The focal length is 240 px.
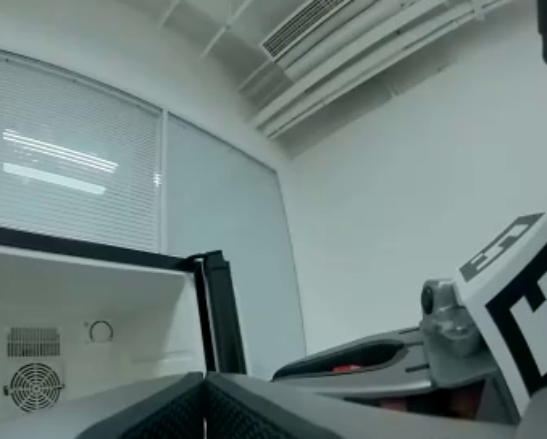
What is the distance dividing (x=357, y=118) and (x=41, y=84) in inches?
87.98

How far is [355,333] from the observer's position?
5.321 feet

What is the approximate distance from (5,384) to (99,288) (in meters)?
0.226

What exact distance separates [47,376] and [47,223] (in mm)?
658

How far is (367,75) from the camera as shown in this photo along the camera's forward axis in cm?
182.4

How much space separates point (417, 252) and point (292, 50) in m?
1.632

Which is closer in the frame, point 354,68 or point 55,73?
point 55,73

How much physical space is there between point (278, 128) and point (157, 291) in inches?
82.34

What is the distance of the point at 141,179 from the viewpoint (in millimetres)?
1040

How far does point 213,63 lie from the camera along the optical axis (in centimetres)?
206.3

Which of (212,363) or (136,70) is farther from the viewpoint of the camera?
(136,70)

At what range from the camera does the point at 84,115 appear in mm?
902

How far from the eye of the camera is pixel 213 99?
1815 mm

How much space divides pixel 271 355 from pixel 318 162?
5.372 ft

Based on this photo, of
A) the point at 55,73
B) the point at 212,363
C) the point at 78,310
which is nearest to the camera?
the point at 212,363

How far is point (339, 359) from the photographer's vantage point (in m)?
0.175

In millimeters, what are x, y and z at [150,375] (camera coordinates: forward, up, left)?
(320, -262, 192)

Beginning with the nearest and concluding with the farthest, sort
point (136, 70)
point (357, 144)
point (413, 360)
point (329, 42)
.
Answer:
1. point (413, 360)
2. point (136, 70)
3. point (329, 42)
4. point (357, 144)

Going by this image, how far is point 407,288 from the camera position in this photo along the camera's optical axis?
1552mm

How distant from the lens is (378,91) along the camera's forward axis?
6.731 ft

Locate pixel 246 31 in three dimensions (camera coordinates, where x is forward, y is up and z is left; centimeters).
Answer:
(187.8, 162.0, 14.0)

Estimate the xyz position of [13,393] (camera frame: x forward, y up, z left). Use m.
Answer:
(0.168, -0.255, 0.364)

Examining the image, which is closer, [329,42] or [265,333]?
[265,333]
